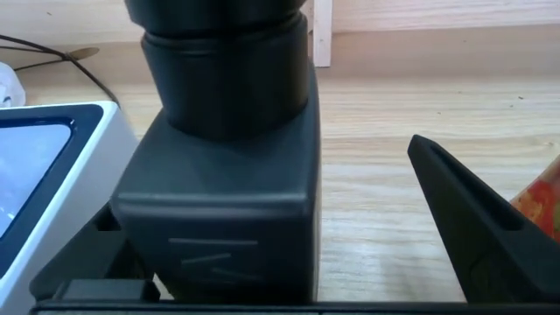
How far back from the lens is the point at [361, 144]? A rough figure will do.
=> ~8 inches
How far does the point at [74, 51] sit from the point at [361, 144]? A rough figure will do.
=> ~17 inches
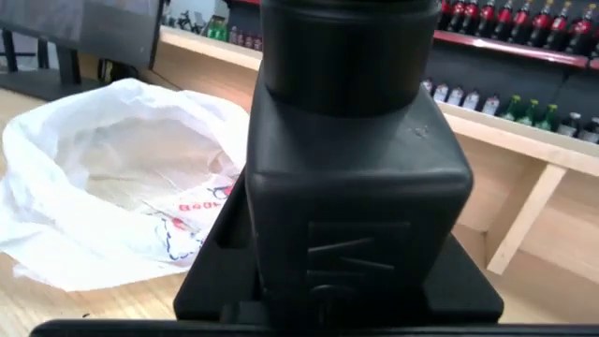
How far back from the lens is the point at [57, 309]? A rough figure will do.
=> ~9 inches
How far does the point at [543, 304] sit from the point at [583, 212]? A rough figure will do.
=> ~6 inches
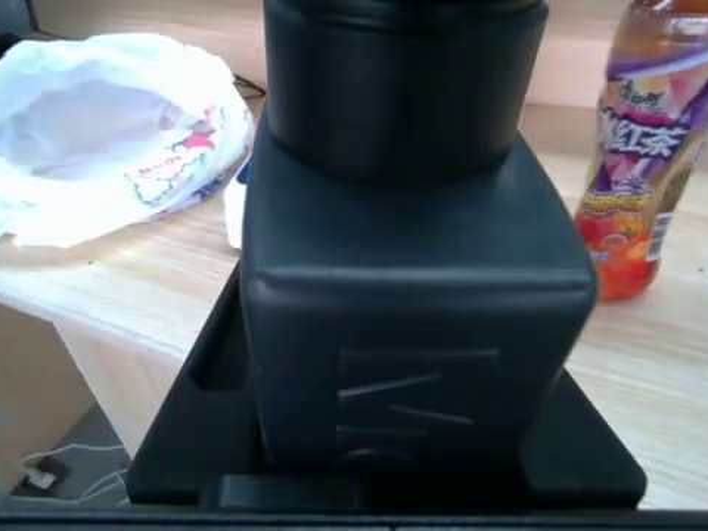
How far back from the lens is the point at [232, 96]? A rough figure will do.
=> ~21 inches
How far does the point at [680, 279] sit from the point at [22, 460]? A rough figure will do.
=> ~59 inches
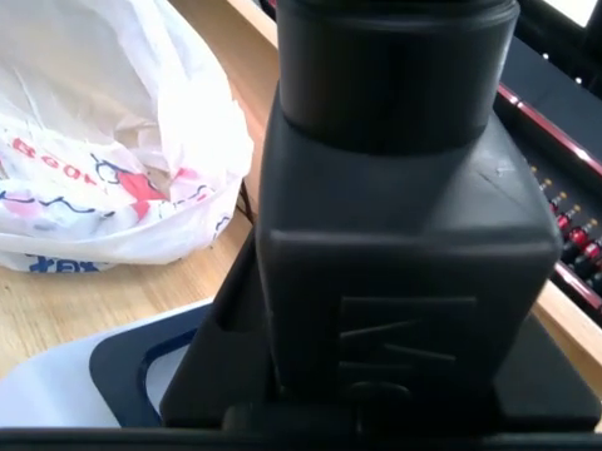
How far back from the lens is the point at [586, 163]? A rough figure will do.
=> ~66 inches
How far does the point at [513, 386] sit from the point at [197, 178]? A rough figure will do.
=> ~12 inches
